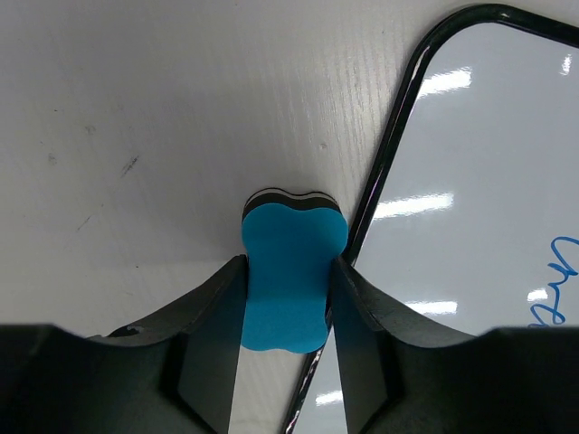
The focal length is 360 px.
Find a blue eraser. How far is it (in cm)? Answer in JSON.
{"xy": [294, 234], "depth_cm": 13.3}
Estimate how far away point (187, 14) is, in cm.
12.1
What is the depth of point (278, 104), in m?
0.13
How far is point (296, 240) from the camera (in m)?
0.13
